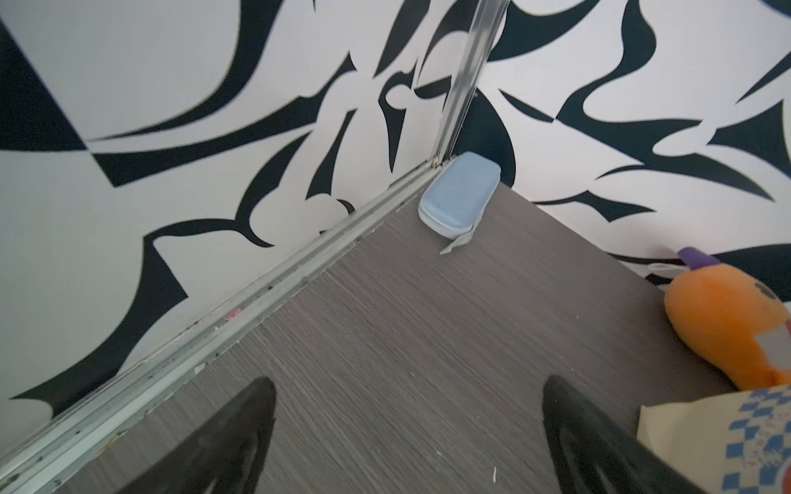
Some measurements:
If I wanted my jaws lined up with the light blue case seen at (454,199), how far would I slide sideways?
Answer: right by 7.3cm
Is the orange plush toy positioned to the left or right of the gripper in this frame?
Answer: right
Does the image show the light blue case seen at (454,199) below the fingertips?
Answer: no
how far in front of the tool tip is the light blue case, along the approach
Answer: approximately 31.0cm
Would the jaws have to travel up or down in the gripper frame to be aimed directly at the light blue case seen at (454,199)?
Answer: down
